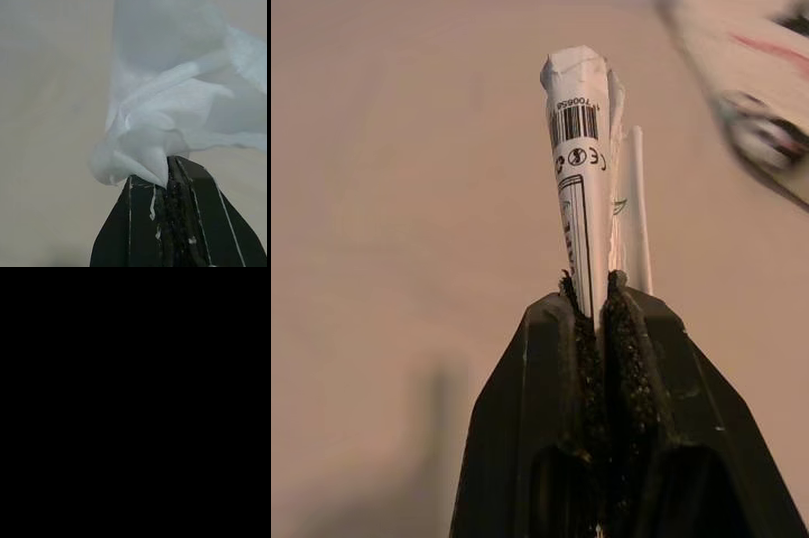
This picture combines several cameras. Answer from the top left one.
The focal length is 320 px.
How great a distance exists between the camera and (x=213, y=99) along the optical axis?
4.03 inches

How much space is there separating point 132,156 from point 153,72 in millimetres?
40

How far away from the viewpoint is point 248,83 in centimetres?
10.3

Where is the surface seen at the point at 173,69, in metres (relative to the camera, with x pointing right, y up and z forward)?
(0.013, 0.022, 0.110)

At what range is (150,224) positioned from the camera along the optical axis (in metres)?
0.069

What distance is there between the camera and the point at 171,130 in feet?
0.316

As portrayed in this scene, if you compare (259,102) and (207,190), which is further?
(259,102)

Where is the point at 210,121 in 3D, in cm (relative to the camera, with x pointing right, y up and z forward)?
(2.5, 0.4, 10.5)

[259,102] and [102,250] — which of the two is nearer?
[102,250]

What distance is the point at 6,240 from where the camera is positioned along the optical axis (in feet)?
1.206

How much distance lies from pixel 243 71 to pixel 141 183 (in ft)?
0.175

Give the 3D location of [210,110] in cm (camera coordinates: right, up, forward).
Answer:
(2.5, 0.7, 10.3)

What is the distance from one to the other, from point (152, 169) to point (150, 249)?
0.025 metres

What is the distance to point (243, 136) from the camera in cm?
10.6

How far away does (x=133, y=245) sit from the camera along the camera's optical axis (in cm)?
6.4

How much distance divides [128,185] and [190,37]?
0.208ft

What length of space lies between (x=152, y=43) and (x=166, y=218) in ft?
0.241

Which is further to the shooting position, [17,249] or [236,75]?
[17,249]

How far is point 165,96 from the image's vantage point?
10.1cm

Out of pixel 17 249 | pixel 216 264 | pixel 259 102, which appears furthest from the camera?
pixel 17 249

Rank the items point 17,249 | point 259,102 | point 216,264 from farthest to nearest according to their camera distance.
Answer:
point 17,249 → point 259,102 → point 216,264

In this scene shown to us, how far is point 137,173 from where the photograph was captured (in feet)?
0.273
